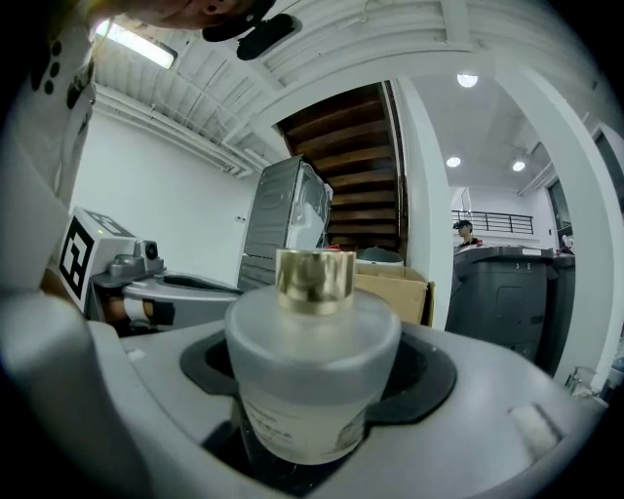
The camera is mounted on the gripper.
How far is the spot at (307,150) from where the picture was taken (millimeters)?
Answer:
Estimated at 1619 mm.
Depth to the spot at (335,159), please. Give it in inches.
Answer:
About 64.0 in.
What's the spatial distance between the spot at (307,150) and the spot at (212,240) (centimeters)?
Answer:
Best guess: 201.1 cm.
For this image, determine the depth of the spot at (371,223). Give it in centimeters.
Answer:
I'd say 216.2 cm.
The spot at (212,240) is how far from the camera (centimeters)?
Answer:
Looks like 217.0 cm.
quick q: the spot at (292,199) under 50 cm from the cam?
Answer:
No
